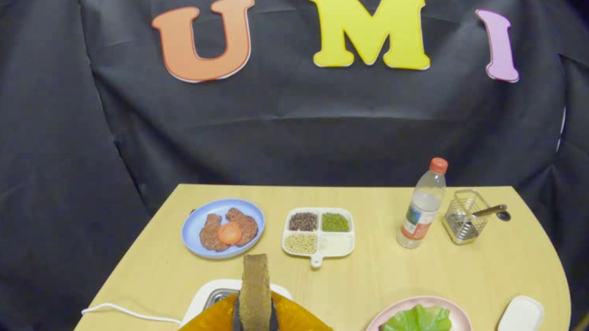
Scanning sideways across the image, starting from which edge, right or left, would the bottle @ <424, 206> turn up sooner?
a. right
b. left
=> a
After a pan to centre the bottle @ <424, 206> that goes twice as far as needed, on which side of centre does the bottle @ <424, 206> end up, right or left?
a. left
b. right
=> a
